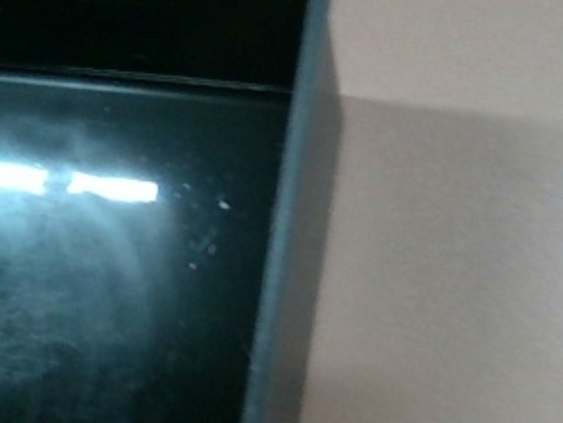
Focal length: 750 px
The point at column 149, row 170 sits 257 mm from the camera.
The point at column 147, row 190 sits 256 mm from the camera.
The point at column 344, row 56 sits 253 mm from the camera.
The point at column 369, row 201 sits 244 mm from the camera.
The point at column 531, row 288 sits 231 mm from the camera.
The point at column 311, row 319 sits 231 mm from the camera.
